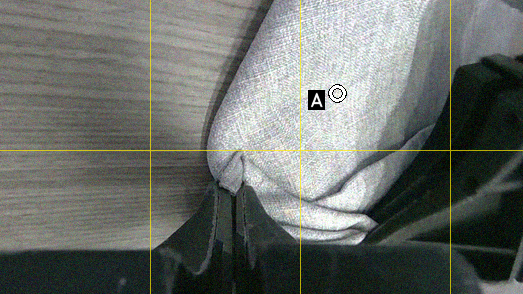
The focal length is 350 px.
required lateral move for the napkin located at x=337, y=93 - right
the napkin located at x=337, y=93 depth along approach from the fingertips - 0.040 meters
